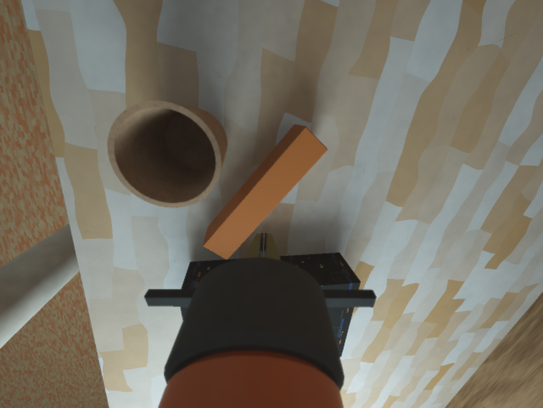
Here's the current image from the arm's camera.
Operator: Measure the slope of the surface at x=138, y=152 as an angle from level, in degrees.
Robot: 90
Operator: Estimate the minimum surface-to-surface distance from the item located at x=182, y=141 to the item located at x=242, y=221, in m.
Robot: 0.036
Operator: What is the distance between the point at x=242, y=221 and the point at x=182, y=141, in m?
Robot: 0.105
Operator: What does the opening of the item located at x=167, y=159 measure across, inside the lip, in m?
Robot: 0.061
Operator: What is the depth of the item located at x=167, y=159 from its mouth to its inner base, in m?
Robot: 0.096
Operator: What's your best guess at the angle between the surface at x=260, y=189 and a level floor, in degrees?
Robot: 0
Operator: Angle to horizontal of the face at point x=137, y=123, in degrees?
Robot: 90
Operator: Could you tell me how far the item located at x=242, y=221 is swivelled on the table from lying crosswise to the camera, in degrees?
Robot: 48
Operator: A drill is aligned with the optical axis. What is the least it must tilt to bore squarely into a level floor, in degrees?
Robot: 25
